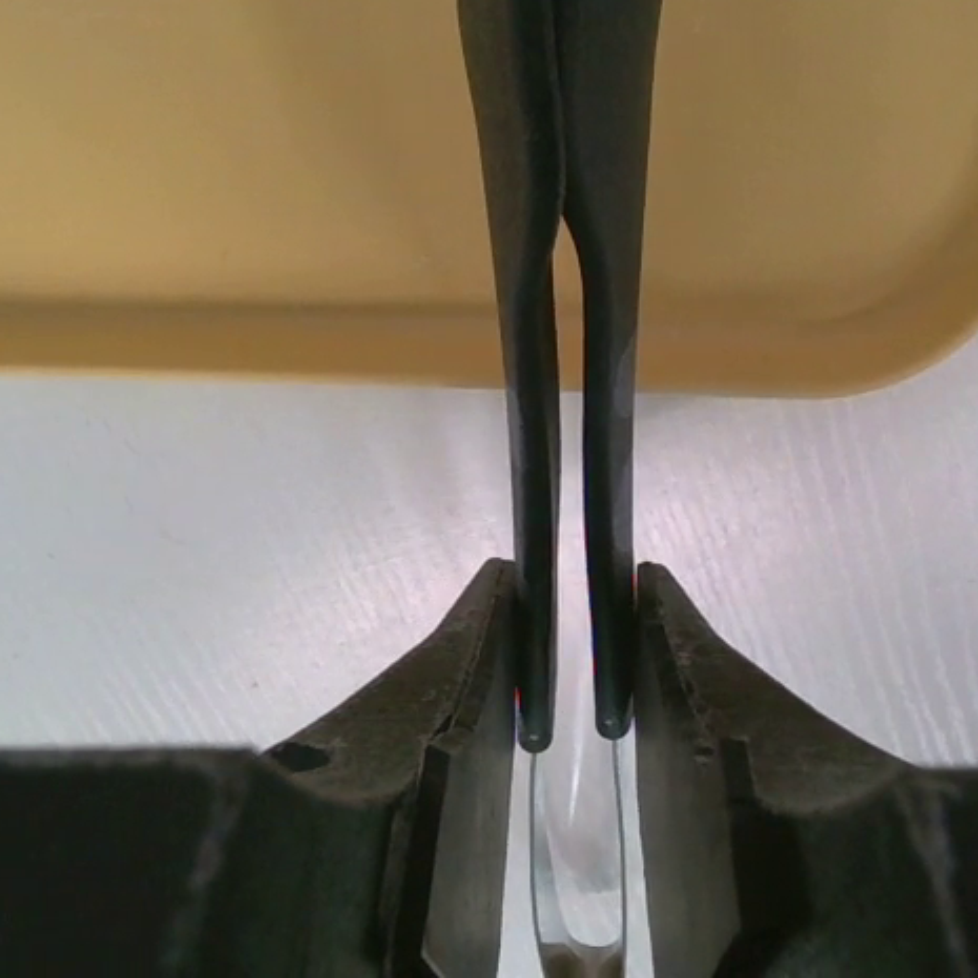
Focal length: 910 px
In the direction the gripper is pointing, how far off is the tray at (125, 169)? Around 2.4in.
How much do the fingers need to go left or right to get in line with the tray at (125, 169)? 3.1in to the left.
